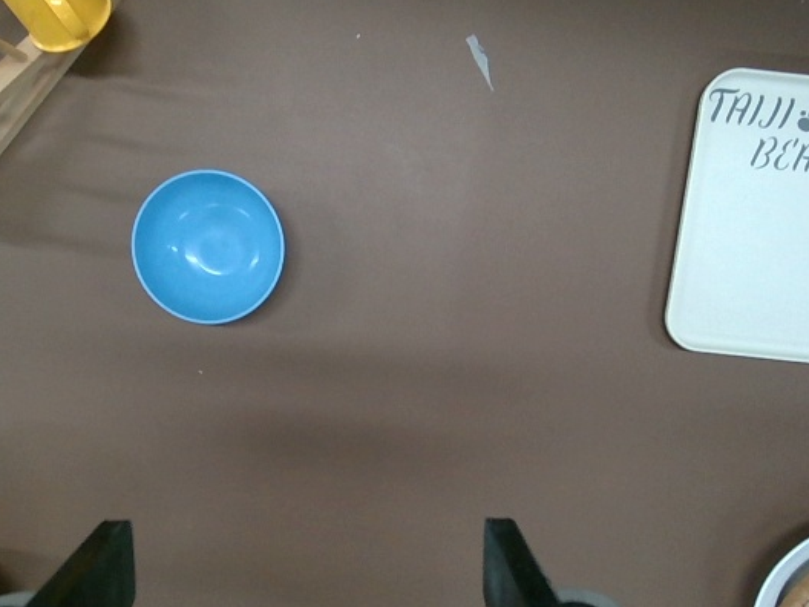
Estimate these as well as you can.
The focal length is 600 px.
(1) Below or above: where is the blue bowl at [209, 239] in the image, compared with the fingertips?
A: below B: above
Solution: B
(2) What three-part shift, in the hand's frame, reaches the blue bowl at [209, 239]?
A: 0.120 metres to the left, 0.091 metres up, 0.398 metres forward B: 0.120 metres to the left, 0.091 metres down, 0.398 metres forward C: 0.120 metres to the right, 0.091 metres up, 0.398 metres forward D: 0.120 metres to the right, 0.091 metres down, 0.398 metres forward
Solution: A
